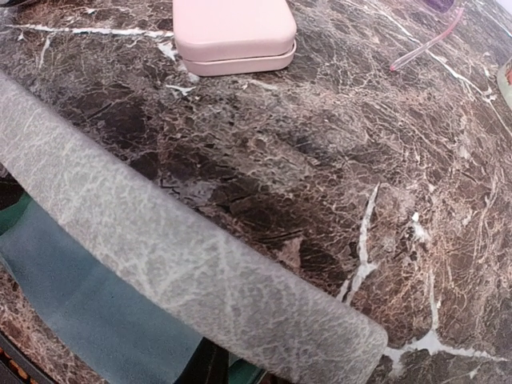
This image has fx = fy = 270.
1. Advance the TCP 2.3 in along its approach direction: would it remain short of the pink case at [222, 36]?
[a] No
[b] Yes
b
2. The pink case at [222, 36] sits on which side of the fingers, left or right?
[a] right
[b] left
b
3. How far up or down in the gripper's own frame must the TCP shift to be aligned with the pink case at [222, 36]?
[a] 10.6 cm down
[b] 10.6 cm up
b
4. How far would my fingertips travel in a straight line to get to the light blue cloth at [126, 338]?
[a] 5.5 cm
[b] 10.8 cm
a
